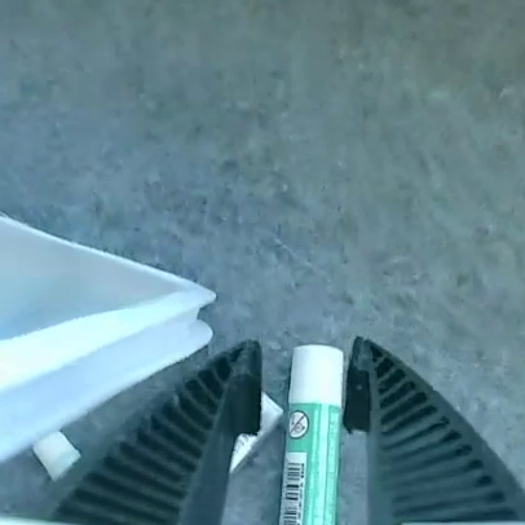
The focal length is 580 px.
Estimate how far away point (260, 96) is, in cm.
29.9
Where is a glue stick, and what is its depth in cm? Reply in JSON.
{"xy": [312, 453], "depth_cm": 20.6}
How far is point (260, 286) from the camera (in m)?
0.253
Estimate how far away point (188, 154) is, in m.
0.283
